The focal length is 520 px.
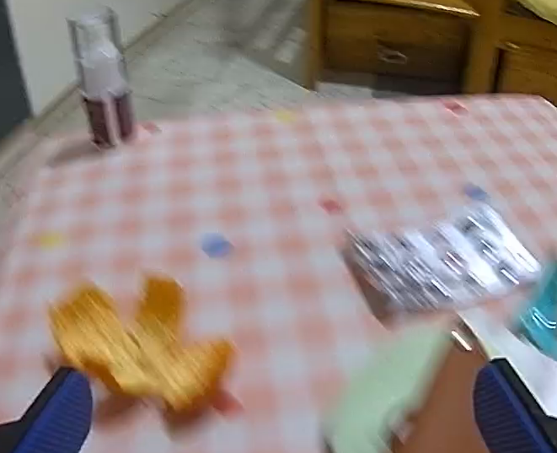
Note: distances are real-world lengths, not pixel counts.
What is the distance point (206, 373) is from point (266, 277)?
78mm

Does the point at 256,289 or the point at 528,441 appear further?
the point at 256,289

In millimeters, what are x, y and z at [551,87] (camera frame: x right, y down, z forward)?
(704, -362, 1177)

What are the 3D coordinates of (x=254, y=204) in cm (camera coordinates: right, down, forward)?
(-1.4, -1.3, 29.9)

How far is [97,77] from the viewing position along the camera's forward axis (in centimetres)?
31.7

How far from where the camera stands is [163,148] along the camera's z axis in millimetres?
350

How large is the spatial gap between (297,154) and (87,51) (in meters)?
0.156

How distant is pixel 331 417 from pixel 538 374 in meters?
0.087

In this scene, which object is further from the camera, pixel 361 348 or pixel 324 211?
pixel 324 211

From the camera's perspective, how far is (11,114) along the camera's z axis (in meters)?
1.078

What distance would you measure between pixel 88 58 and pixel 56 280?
0.489 ft

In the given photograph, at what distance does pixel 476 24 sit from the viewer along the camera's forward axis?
1173mm

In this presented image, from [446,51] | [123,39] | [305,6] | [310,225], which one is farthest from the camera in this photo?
[305,6]

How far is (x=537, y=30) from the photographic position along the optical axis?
1103 millimetres

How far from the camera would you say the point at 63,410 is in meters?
0.095

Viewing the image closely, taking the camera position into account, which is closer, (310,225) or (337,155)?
(310,225)

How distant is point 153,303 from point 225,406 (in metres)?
0.054

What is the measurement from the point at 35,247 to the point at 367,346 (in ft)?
0.620

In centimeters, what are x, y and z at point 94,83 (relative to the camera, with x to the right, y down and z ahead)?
(-12.1, -9.5, 31.9)

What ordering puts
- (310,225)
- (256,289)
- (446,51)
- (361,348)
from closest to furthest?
(361,348) < (256,289) < (310,225) < (446,51)

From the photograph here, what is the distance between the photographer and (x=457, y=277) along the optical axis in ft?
0.821

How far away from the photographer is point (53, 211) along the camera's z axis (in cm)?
29.9

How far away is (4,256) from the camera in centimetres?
27.3
